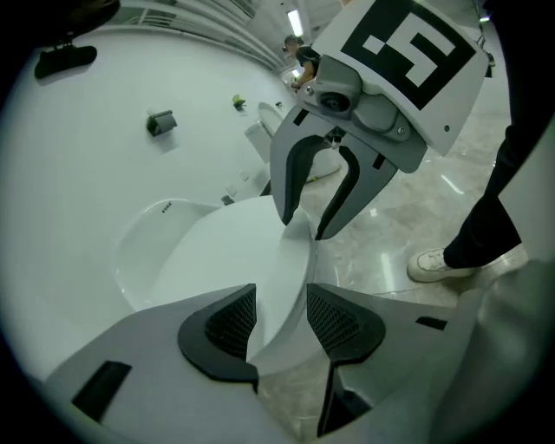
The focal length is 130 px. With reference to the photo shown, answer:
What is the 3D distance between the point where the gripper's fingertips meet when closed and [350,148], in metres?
0.118

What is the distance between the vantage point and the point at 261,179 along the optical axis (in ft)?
4.734

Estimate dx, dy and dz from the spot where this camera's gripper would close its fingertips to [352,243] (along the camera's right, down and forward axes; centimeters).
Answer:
(31.9, 5.2, 44.2)

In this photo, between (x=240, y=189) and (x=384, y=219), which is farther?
(x=240, y=189)

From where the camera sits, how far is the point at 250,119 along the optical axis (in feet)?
4.832

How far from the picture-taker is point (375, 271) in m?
0.421

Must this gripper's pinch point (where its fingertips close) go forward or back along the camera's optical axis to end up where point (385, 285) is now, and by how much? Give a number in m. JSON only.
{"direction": "forward", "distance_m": 0.259}

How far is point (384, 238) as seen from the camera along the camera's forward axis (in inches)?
18.94

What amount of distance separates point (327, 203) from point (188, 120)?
1.234m

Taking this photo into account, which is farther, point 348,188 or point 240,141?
point 240,141

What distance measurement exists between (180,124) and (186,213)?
0.845 m

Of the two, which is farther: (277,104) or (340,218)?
(277,104)

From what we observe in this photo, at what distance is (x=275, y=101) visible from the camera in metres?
2.419

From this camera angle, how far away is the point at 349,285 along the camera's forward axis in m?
0.444

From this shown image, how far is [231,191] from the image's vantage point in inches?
41.24

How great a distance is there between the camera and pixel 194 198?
0.770 metres

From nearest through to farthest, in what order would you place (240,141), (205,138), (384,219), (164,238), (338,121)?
(338,121) < (164,238) < (384,219) < (205,138) < (240,141)

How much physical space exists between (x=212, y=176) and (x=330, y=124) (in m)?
1.033

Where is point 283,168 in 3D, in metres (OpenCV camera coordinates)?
(0.002, -0.048, 0.117)

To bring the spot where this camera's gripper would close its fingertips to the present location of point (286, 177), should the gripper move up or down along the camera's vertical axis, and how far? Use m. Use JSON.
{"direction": "up", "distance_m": 0.094}

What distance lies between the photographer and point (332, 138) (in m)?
0.093

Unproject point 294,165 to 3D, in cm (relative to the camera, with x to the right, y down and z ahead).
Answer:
(1.3, -5.2, 11.7)

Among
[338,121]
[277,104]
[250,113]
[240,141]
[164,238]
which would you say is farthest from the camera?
[277,104]

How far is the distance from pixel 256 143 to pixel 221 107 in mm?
711

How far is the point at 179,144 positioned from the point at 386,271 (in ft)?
4.432

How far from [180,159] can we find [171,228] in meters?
0.620

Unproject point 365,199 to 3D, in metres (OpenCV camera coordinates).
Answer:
(0.067, -0.016, 0.093)
